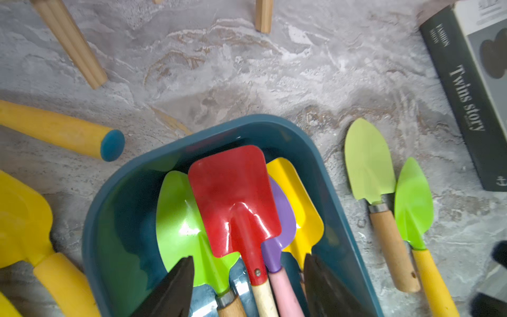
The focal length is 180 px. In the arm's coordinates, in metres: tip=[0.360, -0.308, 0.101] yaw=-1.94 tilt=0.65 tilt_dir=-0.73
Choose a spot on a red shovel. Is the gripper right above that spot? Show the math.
Red shovel: pixel (233, 200)
Spot straight below the gripper: (230, 232)
Gap right in the image: about 0.002 m
Gap up in the image: about 0.026 m
Image right, in the arm's axes = (cos(yaw), sin(yaw)) = (cos(-1.94), sin(-1.94)) = (-0.361, -0.933)
Image up, in the arm's axes = (-sin(yaw), cos(yaw)) = (0.933, -0.361)
Move = gap right * image right + gap up * image up = 0.002 * (-0.361, -0.933) + 0.026 * (0.933, -0.361) = (0.024, -0.011) m
Goal = tip + move = (0.360, -0.308) + (0.024, -0.011) = (0.384, -0.319) m
Distance to move = sqrt(0.024^2 + (-0.011)^2) = 0.026 m
Lined up (within 0.02 m)? 0.026 >= 0.02, so no
